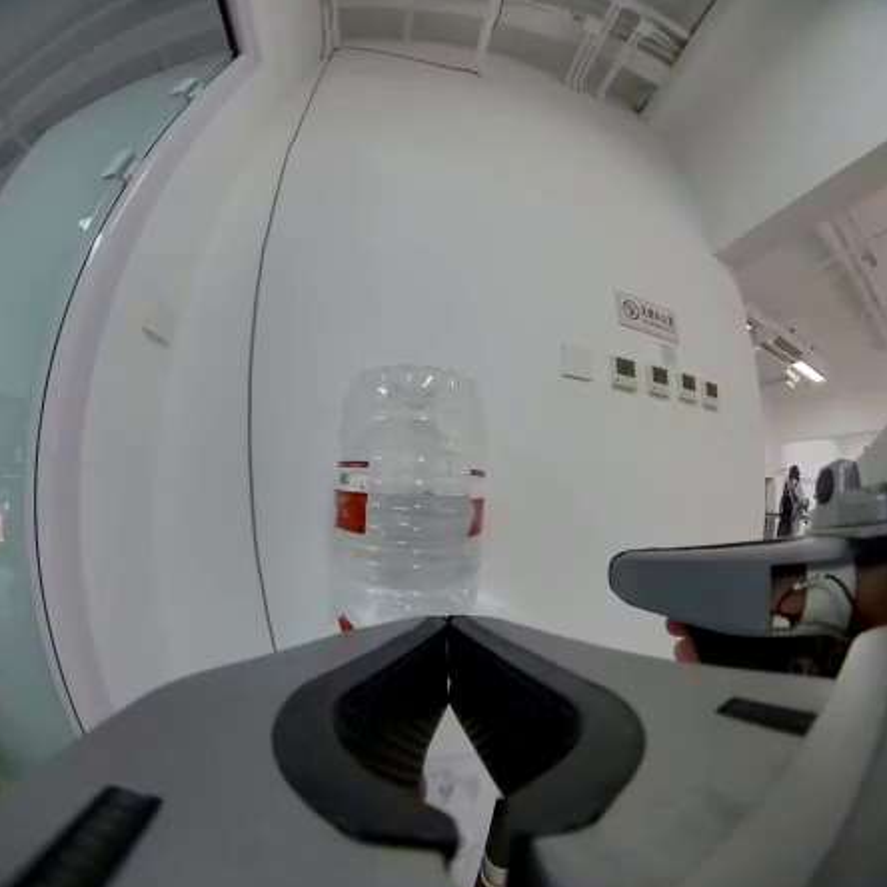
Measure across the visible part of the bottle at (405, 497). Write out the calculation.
Real size ≈ 22.0 cm
Edges: (334, 495), (482, 501)
Apparent size = sqrt((482 - 334)^2 + (501 - 495)^2) = 148 px
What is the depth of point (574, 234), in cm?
77.8
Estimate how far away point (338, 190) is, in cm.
64.1
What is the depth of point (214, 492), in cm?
55.2
